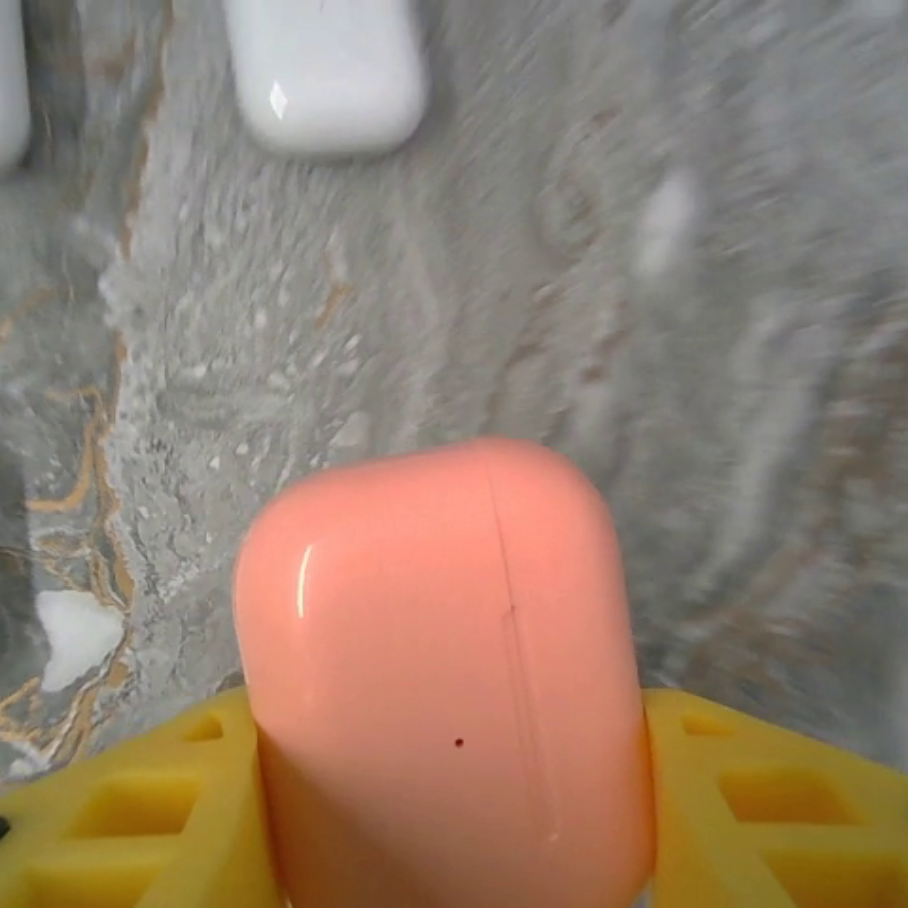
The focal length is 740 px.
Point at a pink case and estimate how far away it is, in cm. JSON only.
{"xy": [434, 615], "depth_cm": 7.7}
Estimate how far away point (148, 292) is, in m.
0.173
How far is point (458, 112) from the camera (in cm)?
19.4
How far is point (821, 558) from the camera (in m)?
0.202
